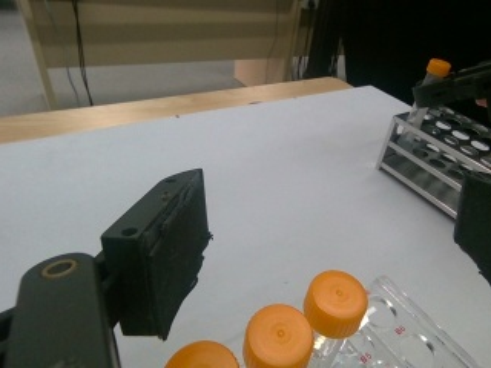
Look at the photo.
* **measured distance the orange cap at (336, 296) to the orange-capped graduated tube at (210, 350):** 1.7 inches.
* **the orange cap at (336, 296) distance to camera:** 4.4 inches.
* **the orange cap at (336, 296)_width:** 0.7 inches.
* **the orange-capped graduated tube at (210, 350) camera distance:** 3.7 inches.
